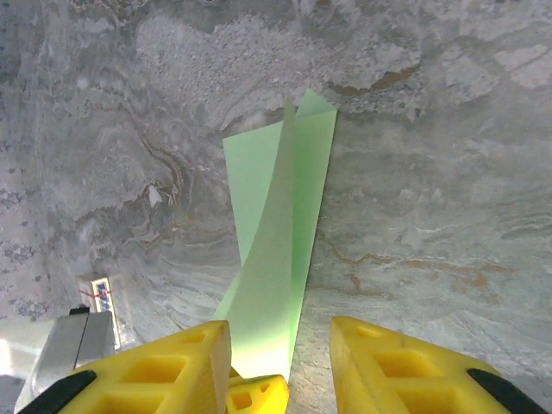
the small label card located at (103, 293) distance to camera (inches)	16
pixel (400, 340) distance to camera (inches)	3
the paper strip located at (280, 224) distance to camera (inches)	7
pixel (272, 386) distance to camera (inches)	7
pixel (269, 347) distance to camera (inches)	8
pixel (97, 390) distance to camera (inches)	2
